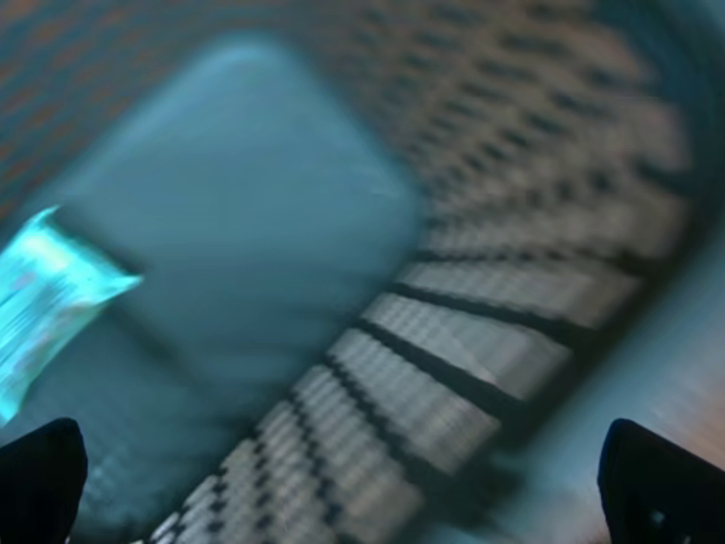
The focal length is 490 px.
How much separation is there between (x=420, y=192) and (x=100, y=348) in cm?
26.6

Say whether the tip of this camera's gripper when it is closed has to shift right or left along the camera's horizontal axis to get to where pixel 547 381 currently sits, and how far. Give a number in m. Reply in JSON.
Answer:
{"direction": "right", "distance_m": 0.068}

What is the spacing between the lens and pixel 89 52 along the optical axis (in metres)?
0.272

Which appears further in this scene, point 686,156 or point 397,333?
point 397,333

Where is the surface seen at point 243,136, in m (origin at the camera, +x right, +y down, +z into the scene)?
(-0.091, -0.103, 0.371)

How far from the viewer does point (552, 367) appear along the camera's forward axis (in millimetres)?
169

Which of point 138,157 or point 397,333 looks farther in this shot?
point 138,157

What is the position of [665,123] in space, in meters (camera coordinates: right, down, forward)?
(0.111, -0.055, 0.185)

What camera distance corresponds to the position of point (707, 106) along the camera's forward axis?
17.0cm

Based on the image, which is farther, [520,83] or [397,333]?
[397,333]

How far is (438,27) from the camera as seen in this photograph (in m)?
0.242

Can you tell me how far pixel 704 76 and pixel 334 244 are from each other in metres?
0.258

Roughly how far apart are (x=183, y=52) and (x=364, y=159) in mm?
152

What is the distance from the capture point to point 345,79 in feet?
1.141

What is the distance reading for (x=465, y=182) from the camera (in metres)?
0.317

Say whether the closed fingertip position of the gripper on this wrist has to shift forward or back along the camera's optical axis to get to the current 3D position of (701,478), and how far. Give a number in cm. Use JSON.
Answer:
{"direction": "back", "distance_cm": 2.4}

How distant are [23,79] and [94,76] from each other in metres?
0.048

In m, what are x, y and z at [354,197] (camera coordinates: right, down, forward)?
(-0.007, -0.058, 0.385)

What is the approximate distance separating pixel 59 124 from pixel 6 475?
29.4cm

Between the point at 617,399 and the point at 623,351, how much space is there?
1.6 cm

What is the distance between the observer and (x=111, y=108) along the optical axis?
1.068 ft

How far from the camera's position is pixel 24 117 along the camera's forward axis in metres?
0.269

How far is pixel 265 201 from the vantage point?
1.227ft

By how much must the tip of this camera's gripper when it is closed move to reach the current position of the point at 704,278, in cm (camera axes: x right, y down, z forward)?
(10.9, -3.2, 5.7)

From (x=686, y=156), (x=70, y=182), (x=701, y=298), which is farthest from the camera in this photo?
(x=70, y=182)

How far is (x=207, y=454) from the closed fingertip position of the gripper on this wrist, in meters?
0.303

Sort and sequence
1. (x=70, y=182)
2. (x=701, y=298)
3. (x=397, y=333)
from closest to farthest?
(x=701, y=298) → (x=397, y=333) → (x=70, y=182)
